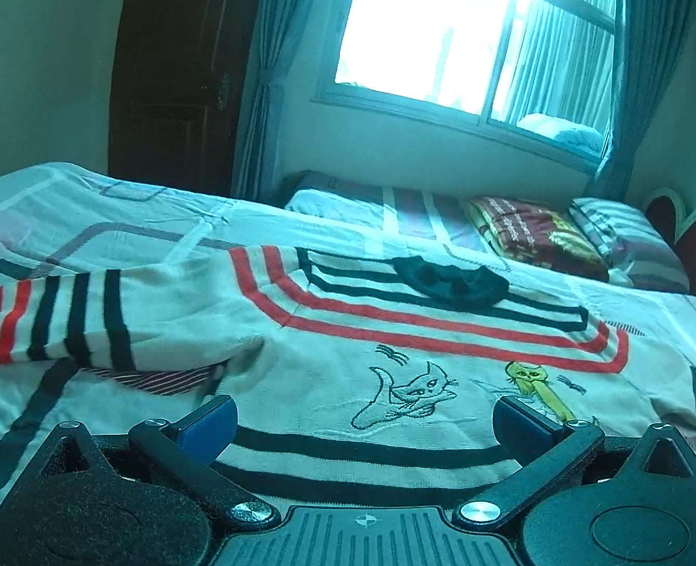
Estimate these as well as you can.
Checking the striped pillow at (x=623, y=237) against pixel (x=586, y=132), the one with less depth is the striped pillow at (x=623, y=237).
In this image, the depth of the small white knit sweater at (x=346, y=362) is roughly 1.1 feet.
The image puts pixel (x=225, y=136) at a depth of 6.3 feet.
